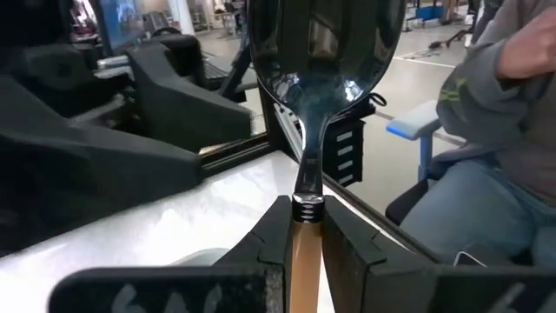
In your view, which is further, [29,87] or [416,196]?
[416,196]

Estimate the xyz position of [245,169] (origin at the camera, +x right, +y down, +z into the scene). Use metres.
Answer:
(-0.088, 0.027, 0.706)

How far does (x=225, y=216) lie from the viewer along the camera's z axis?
0.571 metres

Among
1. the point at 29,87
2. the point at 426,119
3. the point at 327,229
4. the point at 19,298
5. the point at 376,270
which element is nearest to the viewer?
the point at 376,270

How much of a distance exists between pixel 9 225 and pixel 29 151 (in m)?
0.036

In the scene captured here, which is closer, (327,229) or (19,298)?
(327,229)

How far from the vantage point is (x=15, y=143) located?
3.85 inches

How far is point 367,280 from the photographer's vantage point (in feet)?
0.199

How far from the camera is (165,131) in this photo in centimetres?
15.0

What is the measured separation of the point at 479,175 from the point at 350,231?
100.5 centimetres

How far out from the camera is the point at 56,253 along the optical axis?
0.542 metres

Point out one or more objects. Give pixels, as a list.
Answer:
- spoon (306, 130)

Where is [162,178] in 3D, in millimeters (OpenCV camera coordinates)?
(-43, 7, 101)

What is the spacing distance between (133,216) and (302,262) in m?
0.613

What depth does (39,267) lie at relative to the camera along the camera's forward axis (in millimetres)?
515

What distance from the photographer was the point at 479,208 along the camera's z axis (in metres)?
0.830

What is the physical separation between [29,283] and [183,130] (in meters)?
0.567

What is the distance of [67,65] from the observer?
0.147m
